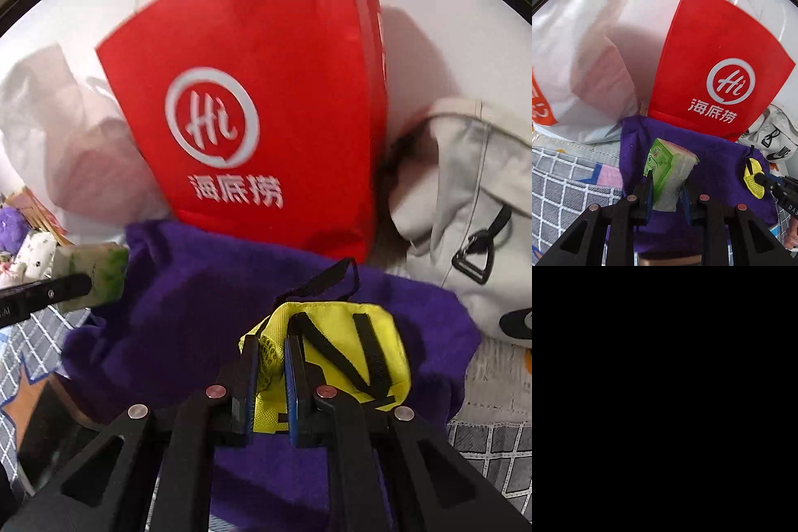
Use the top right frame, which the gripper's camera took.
<question>Estimate depth: the green tissue pack near (669, 166). Give it in millimetres.</question>
<answer>93 mm</answer>
<question>Which one's nearer, the yellow pouch near (752, 181) or the purple cloth near (714, 163)?</question>
<answer>The yellow pouch</answer>
<question>What is the true 3D distance from the red paper bag near (720, 67) to the purple cloth near (714, 163), in millimetres?</question>
<answer>189 mm</answer>
<question>How much distance separates the camera from the red paper bag near (720, 67), in millimetres?</question>
<answer>151 mm</answer>
